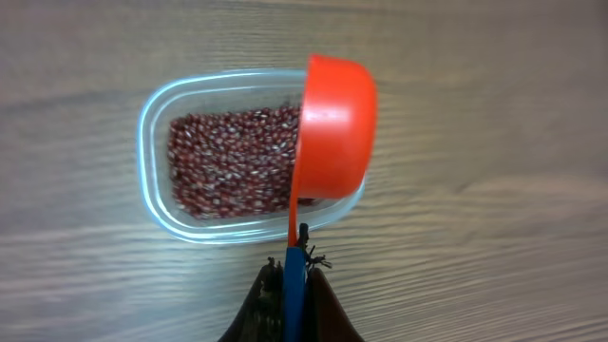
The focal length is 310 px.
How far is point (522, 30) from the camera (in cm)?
38.0
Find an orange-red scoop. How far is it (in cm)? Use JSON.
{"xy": [338, 104], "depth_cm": 11.0}
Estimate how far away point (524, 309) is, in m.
0.33
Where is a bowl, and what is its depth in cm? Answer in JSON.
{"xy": [237, 90], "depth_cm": 23.1}
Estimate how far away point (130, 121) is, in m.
0.27
